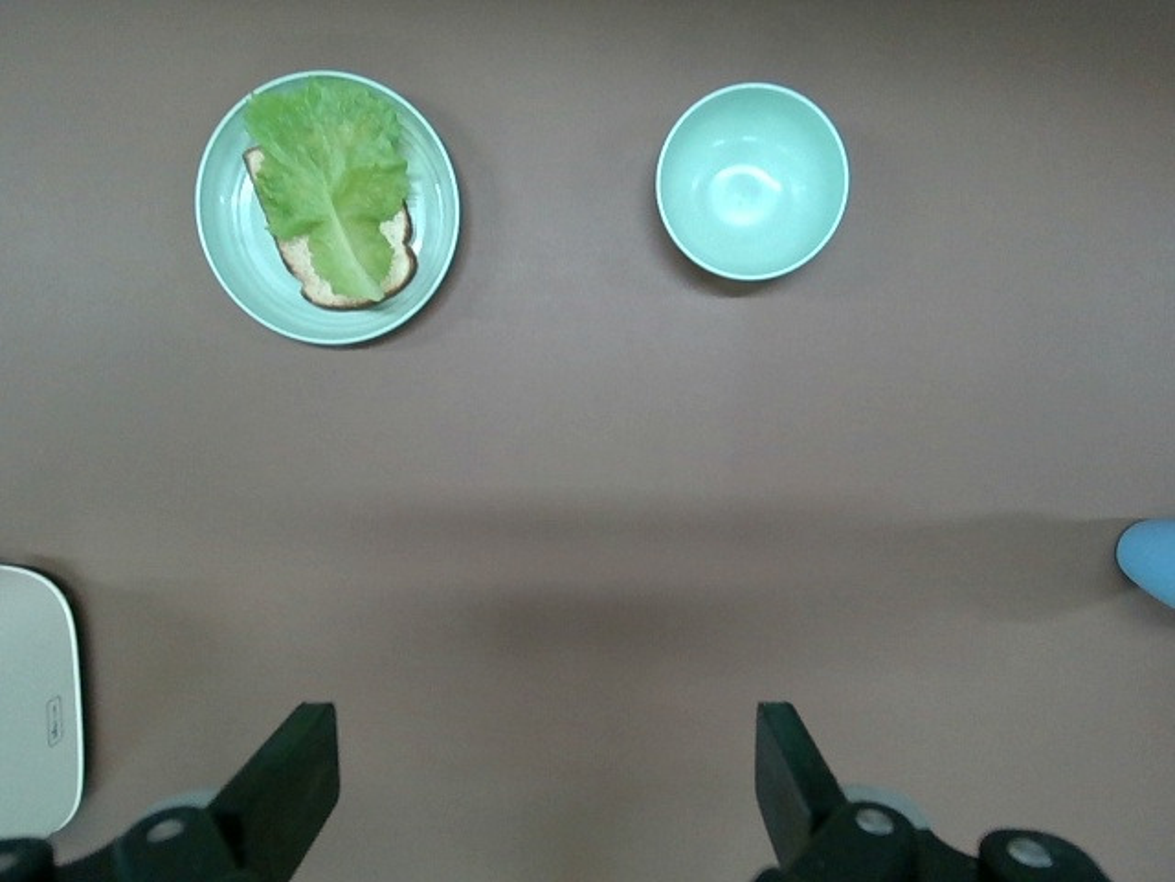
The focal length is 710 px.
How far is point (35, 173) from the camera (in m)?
0.56
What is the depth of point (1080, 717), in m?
0.59
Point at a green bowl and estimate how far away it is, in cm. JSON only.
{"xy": [753, 166], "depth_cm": 53.3}
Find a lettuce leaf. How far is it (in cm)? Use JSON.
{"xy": [333, 179], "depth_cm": 51.9}
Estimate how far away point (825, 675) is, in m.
0.59
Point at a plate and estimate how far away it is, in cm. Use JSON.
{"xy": [243, 256], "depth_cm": 54.6}
